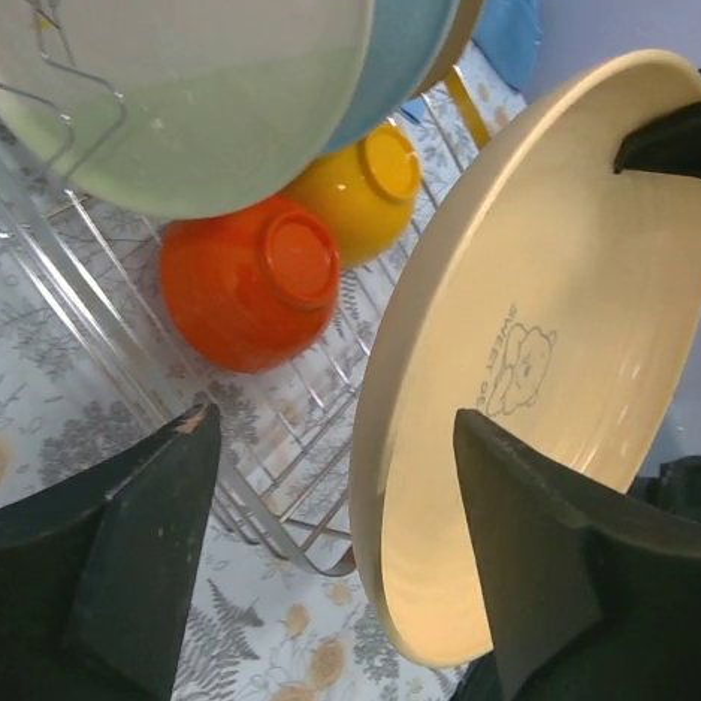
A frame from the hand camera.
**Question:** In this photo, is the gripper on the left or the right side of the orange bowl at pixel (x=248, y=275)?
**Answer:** right

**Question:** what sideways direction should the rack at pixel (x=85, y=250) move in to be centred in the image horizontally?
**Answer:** right

